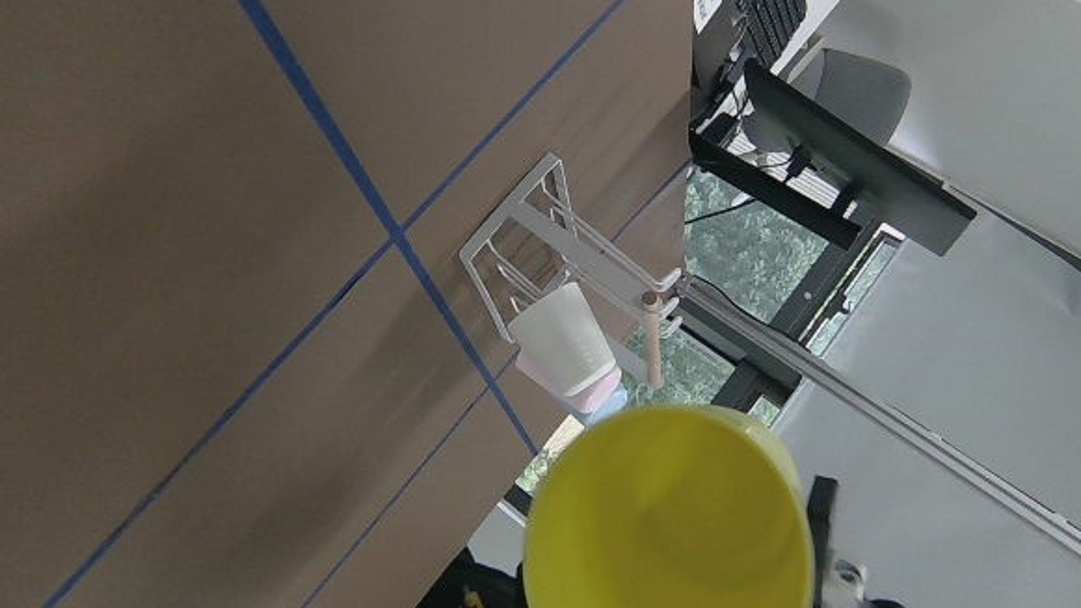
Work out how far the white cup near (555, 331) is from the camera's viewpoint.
29.4in
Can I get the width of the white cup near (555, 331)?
2.6in
